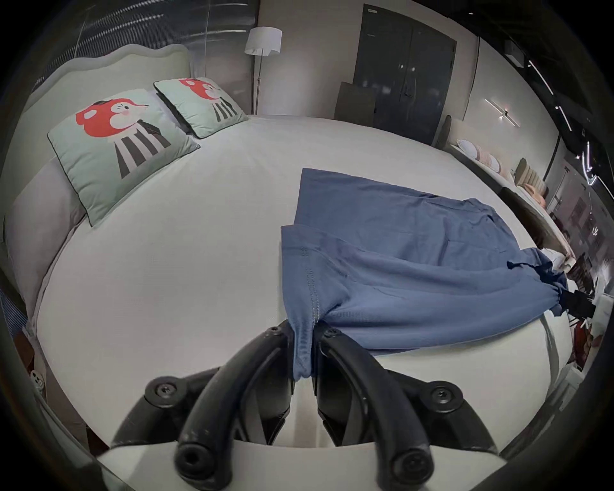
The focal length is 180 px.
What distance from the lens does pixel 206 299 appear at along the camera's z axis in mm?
167

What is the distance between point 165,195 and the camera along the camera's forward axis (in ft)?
0.944

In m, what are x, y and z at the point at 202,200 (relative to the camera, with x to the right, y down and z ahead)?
(-0.184, -0.077, 0.278)

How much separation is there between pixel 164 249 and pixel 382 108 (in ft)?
9.604

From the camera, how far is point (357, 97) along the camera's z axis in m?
1.341

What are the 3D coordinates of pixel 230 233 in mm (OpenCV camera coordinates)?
(-104, -16, 231)

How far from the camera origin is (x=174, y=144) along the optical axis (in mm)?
376

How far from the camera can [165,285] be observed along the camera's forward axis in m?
0.168

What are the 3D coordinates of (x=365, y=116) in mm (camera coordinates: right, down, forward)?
(562, -1256, 1427)

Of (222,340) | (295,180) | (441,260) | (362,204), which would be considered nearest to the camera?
(222,340)

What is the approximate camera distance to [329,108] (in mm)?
2036

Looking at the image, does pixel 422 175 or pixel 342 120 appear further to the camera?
pixel 342 120

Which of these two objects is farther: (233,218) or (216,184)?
(216,184)

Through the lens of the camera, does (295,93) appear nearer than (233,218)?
No

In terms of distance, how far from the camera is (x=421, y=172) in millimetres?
483

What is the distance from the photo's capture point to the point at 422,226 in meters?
0.261

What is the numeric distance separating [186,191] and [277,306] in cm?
29.5

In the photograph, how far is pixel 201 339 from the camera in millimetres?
139

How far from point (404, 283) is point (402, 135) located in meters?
2.992

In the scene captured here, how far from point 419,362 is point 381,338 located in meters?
0.058

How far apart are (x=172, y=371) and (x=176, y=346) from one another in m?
0.026

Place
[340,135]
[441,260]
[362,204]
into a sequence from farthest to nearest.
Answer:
[340,135] > [362,204] > [441,260]

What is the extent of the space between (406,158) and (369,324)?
25.99 inches
